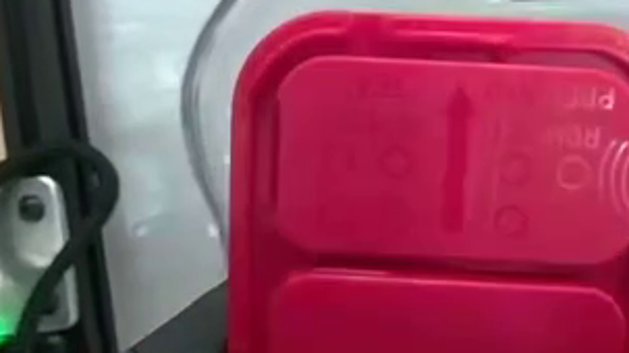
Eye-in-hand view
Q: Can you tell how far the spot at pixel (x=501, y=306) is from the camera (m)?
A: About 0.070 m.
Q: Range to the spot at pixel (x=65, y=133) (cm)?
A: About 22.5 cm.
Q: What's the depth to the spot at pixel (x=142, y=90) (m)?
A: About 0.236 m.
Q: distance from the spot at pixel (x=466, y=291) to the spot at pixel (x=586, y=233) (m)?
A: About 0.014 m.
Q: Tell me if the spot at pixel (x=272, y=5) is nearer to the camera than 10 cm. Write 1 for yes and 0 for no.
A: 0
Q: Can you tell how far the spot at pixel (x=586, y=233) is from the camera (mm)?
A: About 68 mm.
